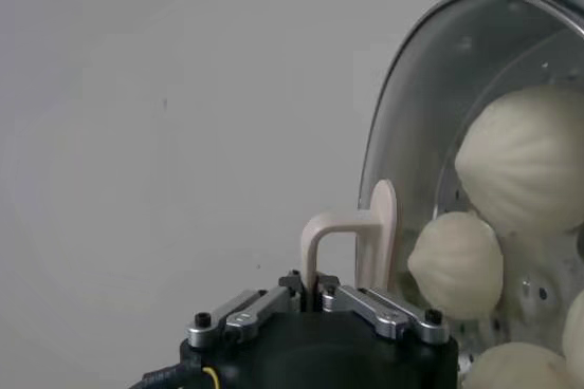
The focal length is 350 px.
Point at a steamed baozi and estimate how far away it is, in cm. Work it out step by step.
Location: (456, 257)
Edges: (454, 212), (454, 317)
Size in the image = 317 - 212 = 105 px
Actual size ≈ 7.4 cm
Depth = focal length * actual size / size in the image = 350 * 7.4 / 105 = 24.7 cm
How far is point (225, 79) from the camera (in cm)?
46.8
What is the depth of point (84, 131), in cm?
47.7
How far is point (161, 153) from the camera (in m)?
0.482
